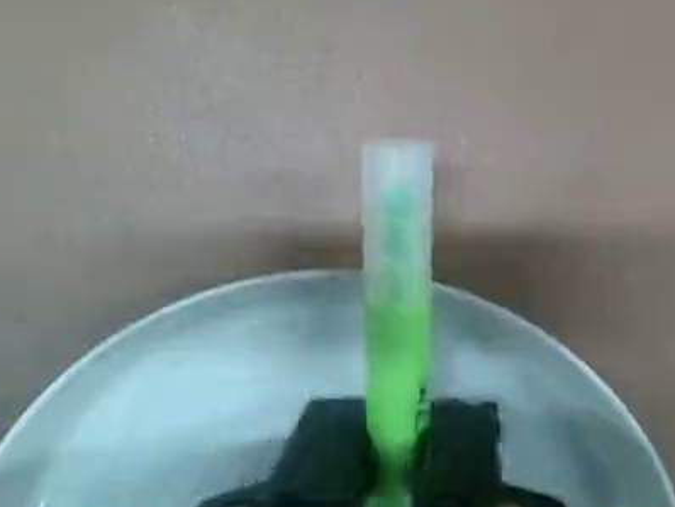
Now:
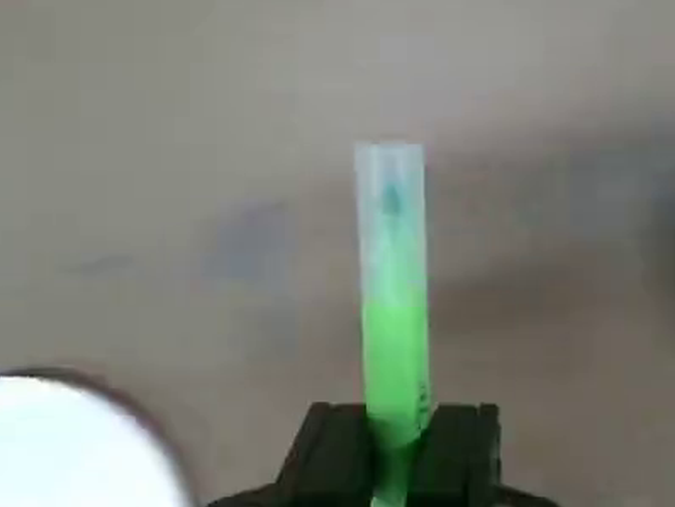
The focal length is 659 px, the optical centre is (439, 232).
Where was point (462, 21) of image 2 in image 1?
out of view
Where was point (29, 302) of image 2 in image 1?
out of view
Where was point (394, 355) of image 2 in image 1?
moved
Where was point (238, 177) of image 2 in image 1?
out of view
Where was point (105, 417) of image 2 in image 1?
out of view
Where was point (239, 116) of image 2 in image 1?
out of view
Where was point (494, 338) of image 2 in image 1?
out of view
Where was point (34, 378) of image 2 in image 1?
out of view
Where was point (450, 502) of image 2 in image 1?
on the gripper
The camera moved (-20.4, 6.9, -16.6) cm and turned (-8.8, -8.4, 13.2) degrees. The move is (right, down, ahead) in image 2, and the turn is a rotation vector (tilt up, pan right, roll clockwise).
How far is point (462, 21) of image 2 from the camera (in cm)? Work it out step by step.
In image 1: out of view, so can't triangulate
Depth by eye: about 34.4 cm
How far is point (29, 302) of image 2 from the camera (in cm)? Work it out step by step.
In image 1: out of view, so can't triangulate
Depth by eye: about 37.7 cm
